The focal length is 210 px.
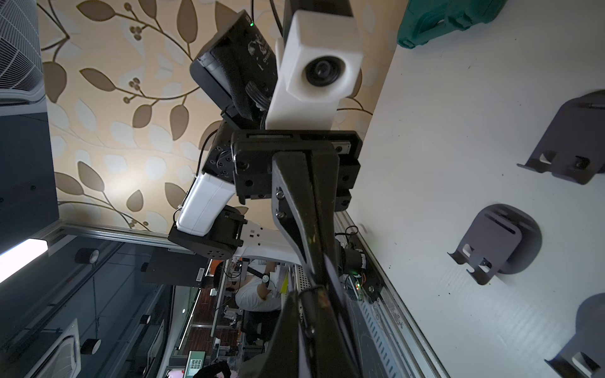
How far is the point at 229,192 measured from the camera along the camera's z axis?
29.7 centimetres

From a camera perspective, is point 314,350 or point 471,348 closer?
point 314,350

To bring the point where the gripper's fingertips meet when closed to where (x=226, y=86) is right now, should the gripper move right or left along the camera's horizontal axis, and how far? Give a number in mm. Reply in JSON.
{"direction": "left", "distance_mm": 82}

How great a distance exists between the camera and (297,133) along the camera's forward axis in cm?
16.5

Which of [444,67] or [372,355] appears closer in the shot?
[444,67]

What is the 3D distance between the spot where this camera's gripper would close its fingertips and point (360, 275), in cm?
52.5

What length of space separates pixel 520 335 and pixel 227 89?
422mm

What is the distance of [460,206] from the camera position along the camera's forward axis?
1.166 ft

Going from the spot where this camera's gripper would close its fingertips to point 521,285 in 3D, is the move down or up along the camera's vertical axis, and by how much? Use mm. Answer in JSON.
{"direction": "down", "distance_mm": 64}

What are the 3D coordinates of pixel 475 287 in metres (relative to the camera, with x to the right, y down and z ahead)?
(0.246, 0.139, 0.309)

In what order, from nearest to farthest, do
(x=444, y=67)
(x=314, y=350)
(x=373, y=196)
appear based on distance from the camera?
(x=314, y=350)
(x=444, y=67)
(x=373, y=196)

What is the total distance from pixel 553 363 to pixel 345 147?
11.49 inches

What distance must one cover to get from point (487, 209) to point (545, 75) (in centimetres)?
17.7

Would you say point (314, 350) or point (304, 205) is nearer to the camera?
point (314, 350)

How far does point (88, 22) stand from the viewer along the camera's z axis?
580 mm

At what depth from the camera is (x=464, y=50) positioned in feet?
1.341

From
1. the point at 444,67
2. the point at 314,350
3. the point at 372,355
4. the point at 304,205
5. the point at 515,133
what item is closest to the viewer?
the point at 314,350

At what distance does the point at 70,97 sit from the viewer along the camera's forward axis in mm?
634

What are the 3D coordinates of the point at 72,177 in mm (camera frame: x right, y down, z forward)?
(-793, -23, 716)

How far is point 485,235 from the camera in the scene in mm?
293

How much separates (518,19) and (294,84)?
1.416 ft

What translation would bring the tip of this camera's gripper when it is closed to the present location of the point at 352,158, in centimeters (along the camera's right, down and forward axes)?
(4.0, -7.3, 9.4)

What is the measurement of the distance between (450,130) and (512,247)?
223 mm

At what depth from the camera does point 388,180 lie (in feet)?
1.846

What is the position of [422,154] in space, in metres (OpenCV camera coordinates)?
(0.252, -0.062, 0.463)

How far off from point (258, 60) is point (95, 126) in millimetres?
771

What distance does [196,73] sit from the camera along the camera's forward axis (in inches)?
8.39
